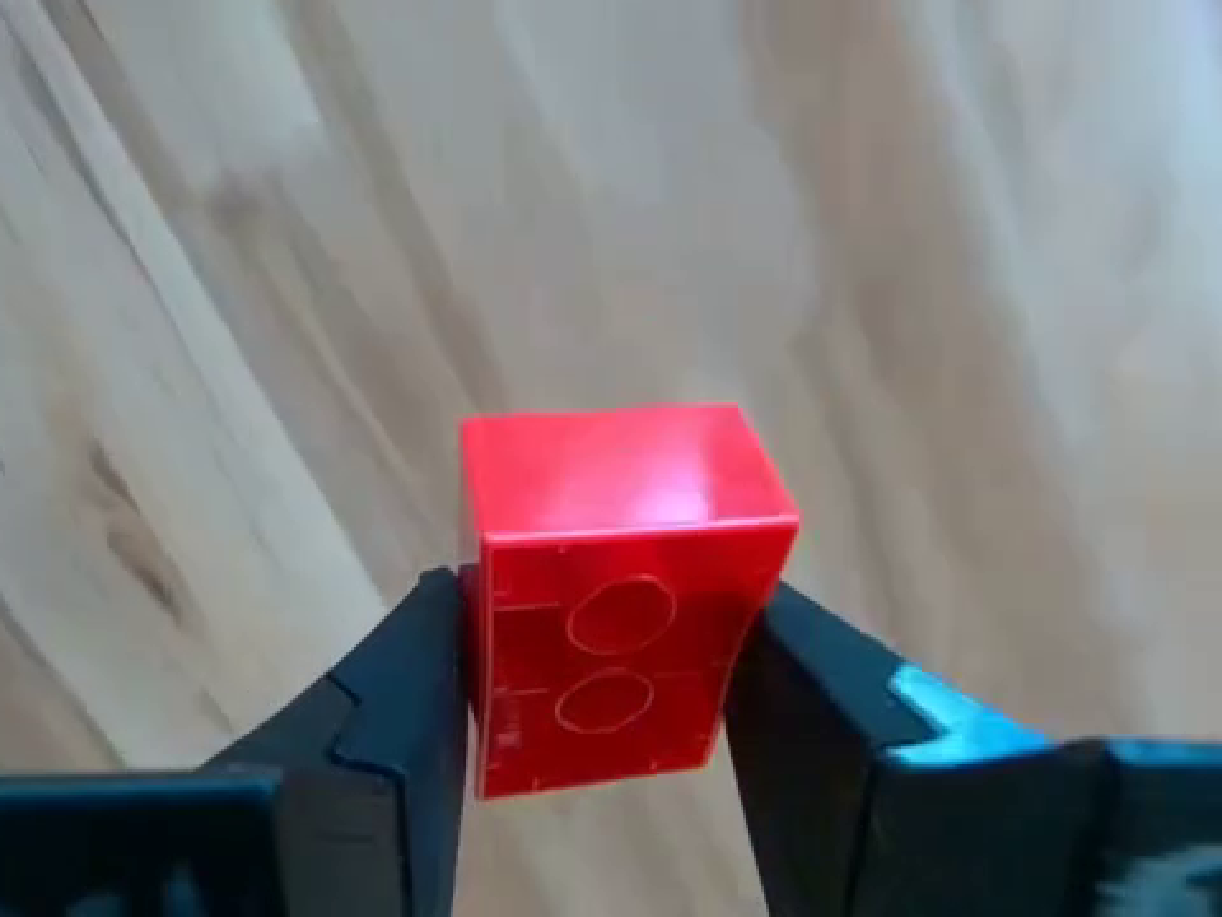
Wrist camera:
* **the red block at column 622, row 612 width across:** 0.031 meters.
